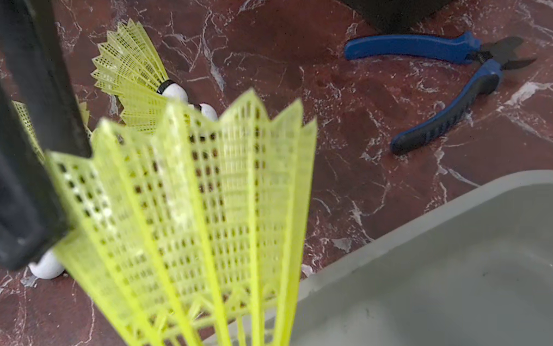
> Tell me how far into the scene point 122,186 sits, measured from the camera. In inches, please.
2.8 in.
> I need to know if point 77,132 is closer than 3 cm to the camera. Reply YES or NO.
NO.
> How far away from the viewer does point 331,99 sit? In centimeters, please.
34.0 cm.
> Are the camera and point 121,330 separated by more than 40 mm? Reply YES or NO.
YES.
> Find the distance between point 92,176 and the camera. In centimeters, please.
7.3 cm.
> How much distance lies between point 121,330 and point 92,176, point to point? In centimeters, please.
3.1 cm.
